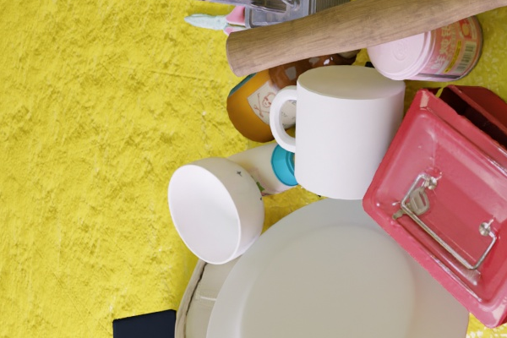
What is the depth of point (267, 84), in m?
0.712
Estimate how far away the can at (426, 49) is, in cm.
63.4
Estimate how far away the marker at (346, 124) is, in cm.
73.5
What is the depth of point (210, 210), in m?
0.739
